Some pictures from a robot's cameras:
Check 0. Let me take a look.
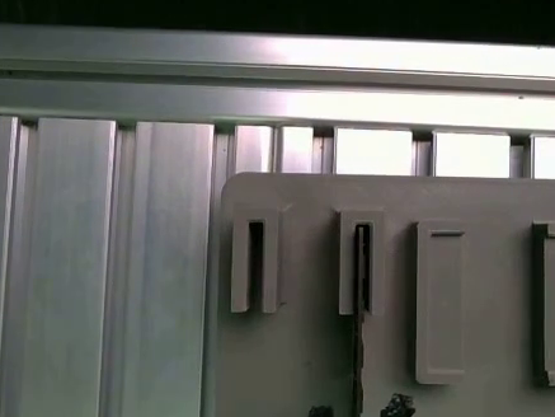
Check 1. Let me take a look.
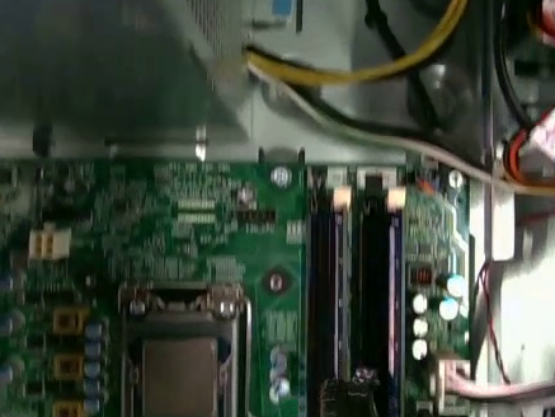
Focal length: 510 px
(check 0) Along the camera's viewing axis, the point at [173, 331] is 7.8 in out.
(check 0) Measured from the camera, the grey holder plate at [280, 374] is 7.5 in away.
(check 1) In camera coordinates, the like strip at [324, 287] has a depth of 8.0 in.
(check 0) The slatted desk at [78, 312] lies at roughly 7.9 in from the camera.
